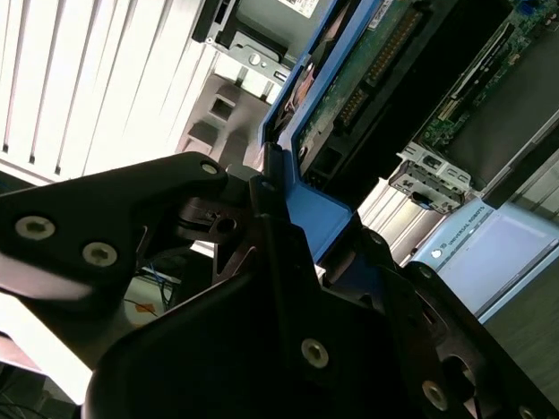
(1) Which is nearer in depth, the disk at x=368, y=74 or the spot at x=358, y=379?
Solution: spot at x=358, y=379
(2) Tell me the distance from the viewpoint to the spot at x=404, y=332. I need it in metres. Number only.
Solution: 0.084
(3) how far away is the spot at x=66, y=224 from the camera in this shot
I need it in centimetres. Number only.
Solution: 7.1
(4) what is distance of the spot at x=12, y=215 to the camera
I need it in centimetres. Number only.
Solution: 6.8
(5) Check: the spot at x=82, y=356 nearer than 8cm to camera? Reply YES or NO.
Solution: YES.
